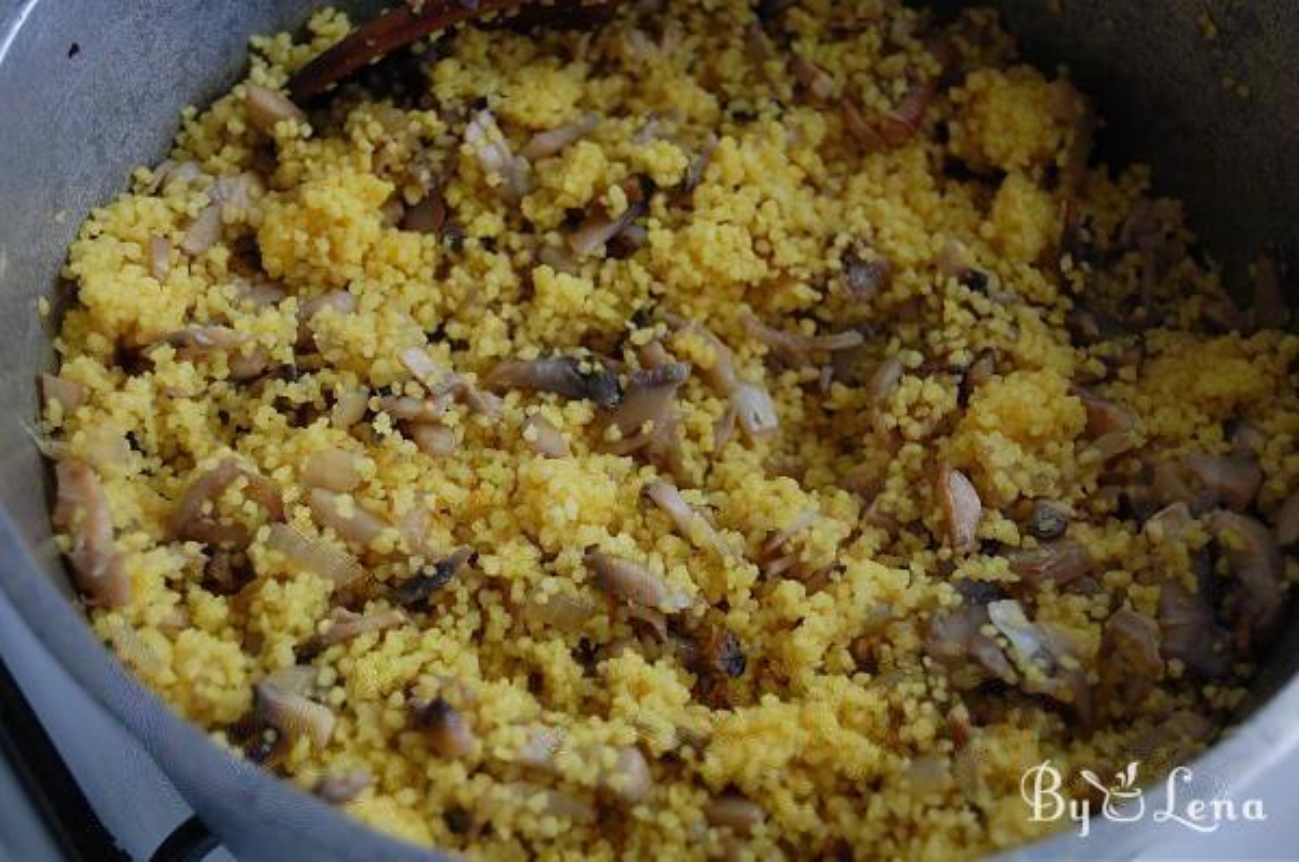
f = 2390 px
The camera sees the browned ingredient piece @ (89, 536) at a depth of 457 millimetres.
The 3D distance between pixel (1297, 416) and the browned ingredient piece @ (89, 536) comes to 250 millimetres.
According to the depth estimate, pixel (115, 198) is 518 millimetres from the camera.
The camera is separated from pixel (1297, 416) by 504 millimetres.
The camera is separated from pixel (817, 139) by 545 millimetres.
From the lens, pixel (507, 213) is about 533 millimetres away.
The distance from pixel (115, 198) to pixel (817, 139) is 157 millimetres.
